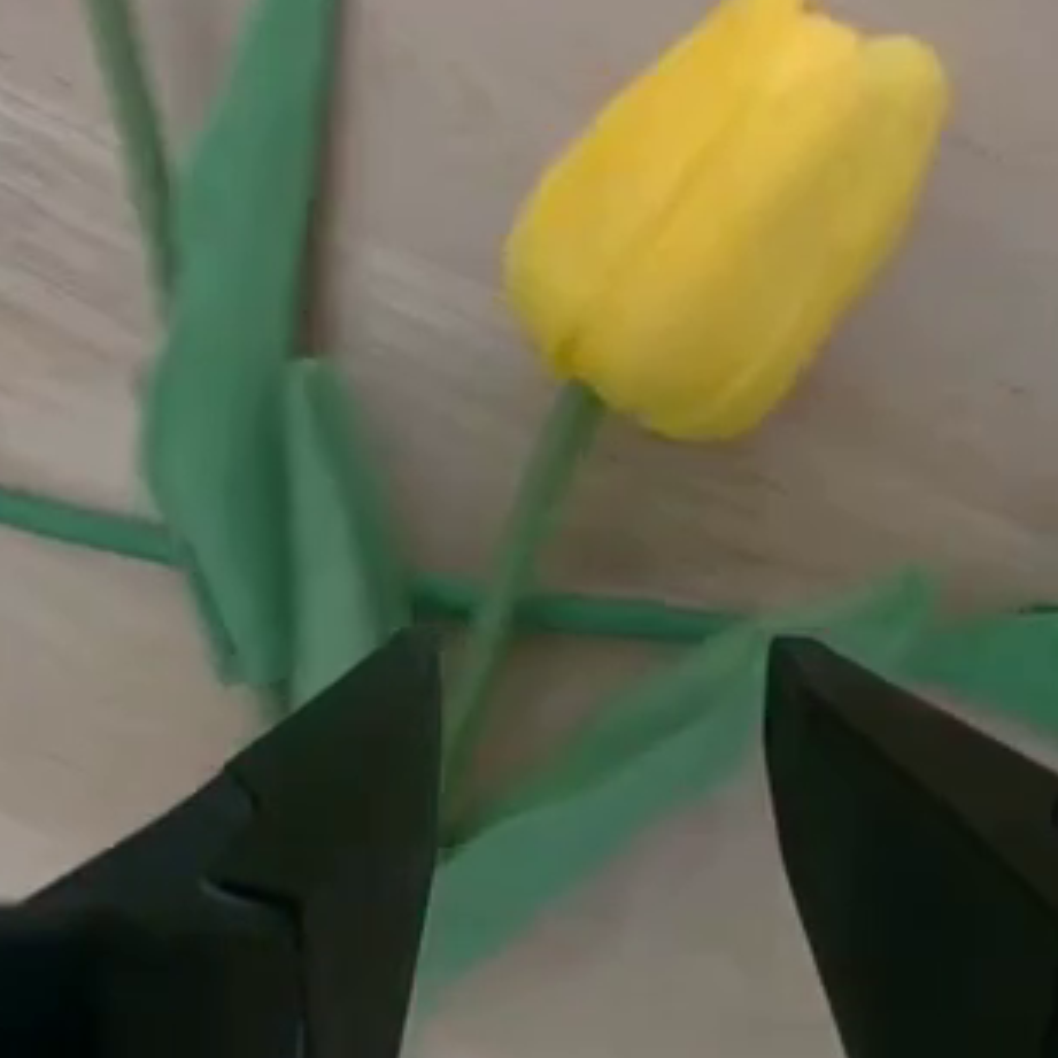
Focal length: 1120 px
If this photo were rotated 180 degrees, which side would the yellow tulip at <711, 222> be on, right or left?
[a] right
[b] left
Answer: b
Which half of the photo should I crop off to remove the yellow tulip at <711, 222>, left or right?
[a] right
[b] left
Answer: a
